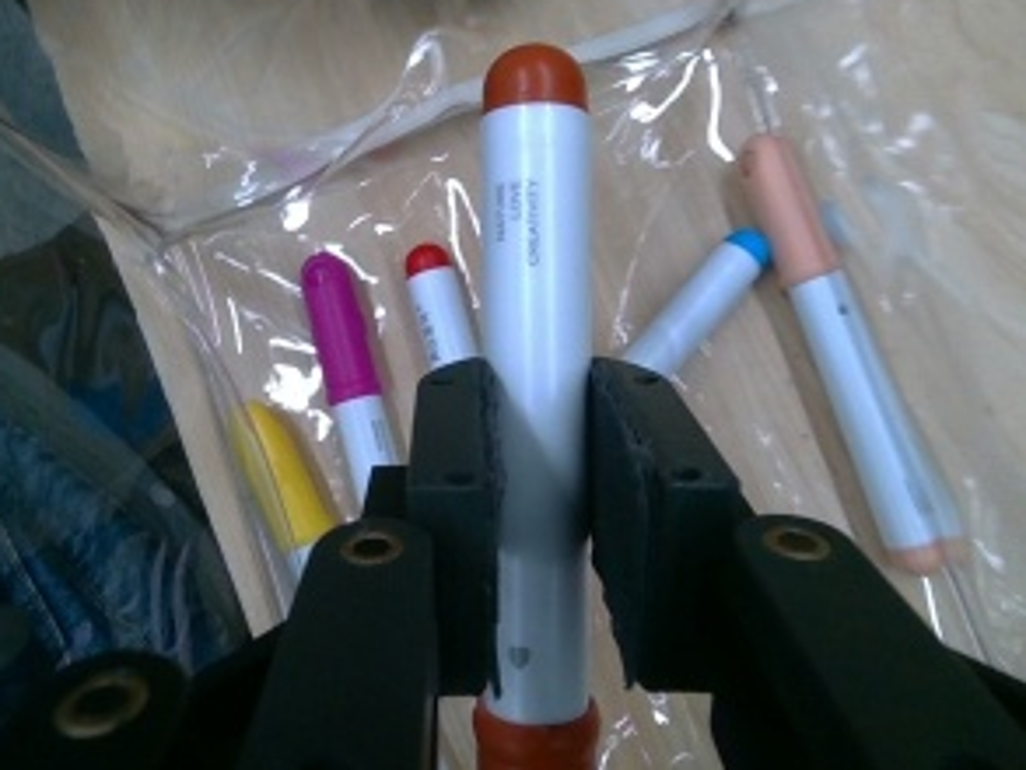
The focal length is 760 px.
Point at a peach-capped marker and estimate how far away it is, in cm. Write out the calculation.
Pixel: (912, 509)
Endpoints: (766, 135), (937, 568)
Size in the image = sqrt((937 - 766)^2 + (568 - 135)^2) = 466 px
Actual size ≈ 13.3 cm
Distance = focal length * actual size / size in the image = 760 * 13.3 / 466 = 21.7 cm
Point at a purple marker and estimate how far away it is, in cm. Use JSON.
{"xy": [334, 320], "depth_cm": 22.9}
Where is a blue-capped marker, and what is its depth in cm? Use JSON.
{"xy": [712, 292], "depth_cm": 22.3}
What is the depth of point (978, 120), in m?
0.237
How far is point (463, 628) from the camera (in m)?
0.080
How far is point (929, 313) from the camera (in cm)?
23.1
